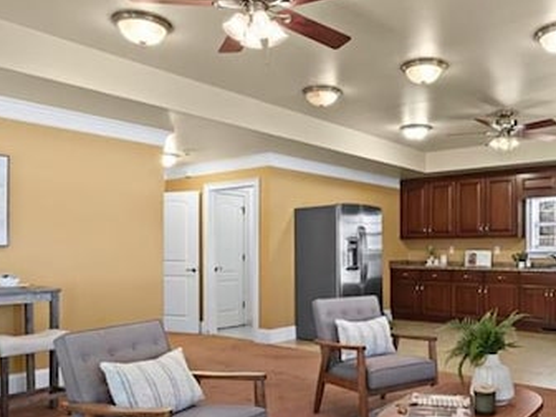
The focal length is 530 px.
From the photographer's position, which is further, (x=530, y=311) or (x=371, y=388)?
(x=530, y=311)

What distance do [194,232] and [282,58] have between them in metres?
4.32

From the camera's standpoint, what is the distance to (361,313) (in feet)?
13.7

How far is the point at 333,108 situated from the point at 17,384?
3.83m

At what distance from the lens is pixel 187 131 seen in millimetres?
5863

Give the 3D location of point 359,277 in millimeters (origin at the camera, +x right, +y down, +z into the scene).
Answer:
(1083, 903, 6871)

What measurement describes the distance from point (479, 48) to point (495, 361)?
2.38m

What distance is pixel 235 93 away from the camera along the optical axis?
207 inches

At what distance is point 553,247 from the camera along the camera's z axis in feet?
23.8

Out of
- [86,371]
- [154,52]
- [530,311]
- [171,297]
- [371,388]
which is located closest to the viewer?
[86,371]

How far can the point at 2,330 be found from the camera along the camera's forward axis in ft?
15.5

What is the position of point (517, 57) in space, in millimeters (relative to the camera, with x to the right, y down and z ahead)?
(1822, -1158, 3929)

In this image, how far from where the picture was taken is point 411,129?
604 cm

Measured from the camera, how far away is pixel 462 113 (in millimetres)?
5589

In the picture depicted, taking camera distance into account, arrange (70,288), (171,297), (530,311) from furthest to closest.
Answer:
1. (171,297)
2. (530,311)
3. (70,288)

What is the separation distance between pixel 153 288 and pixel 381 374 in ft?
9.80

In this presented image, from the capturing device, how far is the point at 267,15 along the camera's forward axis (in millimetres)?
2881

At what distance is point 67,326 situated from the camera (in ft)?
16.6

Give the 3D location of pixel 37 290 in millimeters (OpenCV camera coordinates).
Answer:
(-1798, 645, 4412)

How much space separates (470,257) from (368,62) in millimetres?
4908

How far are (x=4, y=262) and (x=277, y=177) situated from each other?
3.37 metres

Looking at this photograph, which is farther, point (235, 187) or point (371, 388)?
point (235, 187)

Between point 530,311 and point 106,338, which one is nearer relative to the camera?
point 106,338
